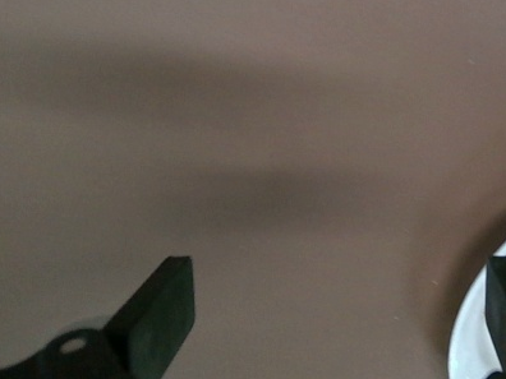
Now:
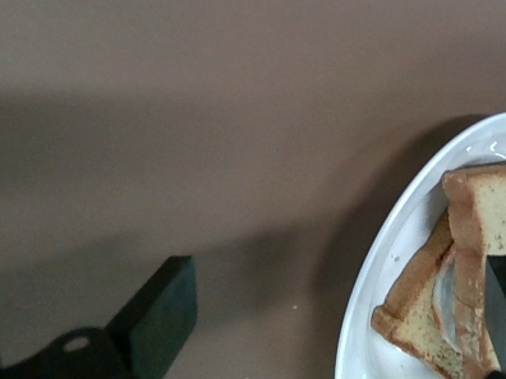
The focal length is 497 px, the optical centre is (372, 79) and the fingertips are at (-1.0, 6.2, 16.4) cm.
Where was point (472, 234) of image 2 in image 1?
out of view
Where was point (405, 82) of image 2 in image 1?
out of view
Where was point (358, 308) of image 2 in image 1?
[472, 306]
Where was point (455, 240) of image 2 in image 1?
out of view
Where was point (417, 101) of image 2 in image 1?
out of view
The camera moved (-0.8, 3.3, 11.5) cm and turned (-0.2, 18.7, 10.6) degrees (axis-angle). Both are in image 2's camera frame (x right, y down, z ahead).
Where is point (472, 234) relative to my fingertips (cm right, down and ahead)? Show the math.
Same point in image 1: out of view, so can't triangulate
Estimated depth ≈ 25.5 cm
Right of the camera = (x − centre x) × depth ÷ focal length = (472 − 372) × 25.5 ÷ 497 = 5.1 cm
Down from the camera = (y − centre y) × depth ÷ focal length = (234 − 79) × 25.5 ÷ 497 = 8.0 cm
From the fingertips = (right, down, depth) − fingertips = (5.1, 8.0, 25.5) − (-1.0, 6.2, 16.4) = (6.1, 1.8, 9.1) cm
If I closed now, would that point be between the fingertips? no
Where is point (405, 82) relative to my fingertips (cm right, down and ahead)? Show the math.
Same point in image 1: out of view, so can't triangulate
Estimated depth ≈ 26.5 cm
Right of the camera = (x − centre x) × depth ÷ focal length = (405 − 372) × 26.5 ÷ 497 = 1.8 cm
Down from the camera = (y − centre y) × depth ÷ focal length = (82 − 79) × 26.5 ÷ 497 = 0.2 cm
From the fingertips = (right, down, depth) − fingertips = (1.8, 0.2, 26.5) − (-1.0, 6.2, 16.4) = (2.8, -6.0, 10.1) cm
If I closed now, would that point be between the fingertips? no
